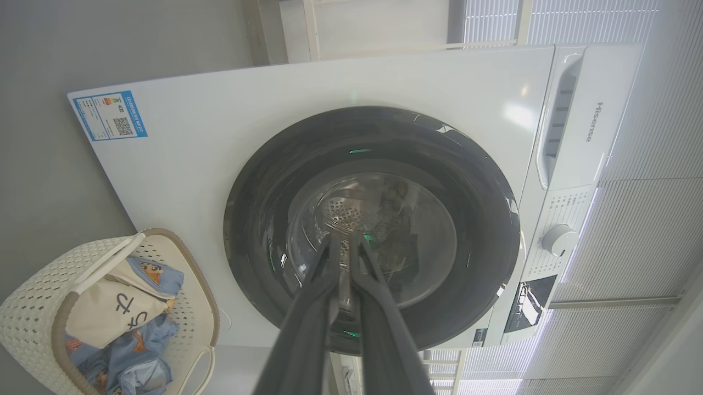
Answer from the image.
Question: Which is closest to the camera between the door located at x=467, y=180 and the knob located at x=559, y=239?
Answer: door

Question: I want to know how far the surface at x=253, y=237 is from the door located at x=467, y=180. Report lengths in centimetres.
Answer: 33.7

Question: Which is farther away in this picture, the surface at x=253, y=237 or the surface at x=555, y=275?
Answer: surface at x=555, y=275

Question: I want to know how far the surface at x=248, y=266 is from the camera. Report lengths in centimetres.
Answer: 45.1

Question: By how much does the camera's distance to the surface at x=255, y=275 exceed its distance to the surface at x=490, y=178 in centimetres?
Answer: 6.9

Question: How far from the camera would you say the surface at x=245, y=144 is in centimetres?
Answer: 39.4

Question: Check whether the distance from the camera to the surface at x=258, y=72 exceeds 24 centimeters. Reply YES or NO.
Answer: YES

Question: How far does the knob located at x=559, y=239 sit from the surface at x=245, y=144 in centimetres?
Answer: 54.8

